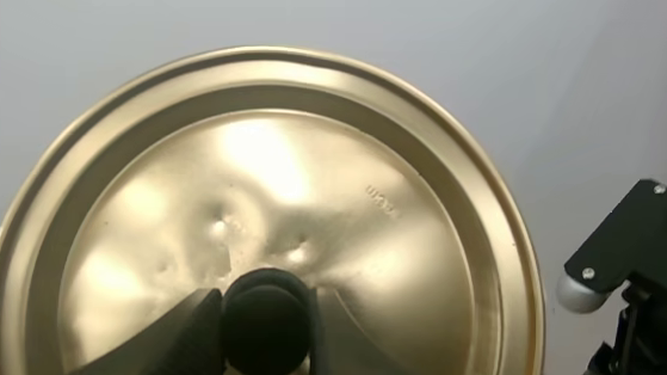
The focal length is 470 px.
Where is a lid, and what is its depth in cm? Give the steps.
Position in the image: (233, 163)
Edges: (6, 217), (532, 249)
Span in pixels = sqrt((532 - 6)^2 + (249 - 217)^2) = 527 px
Actual span ≈ 15.6 cm
Distance = focal length * actual span / span in pixels = 470 * 15.6 / 527 = 13.9 cm
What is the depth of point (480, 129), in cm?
49.9
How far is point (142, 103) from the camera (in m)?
0.141
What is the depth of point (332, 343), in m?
0.088
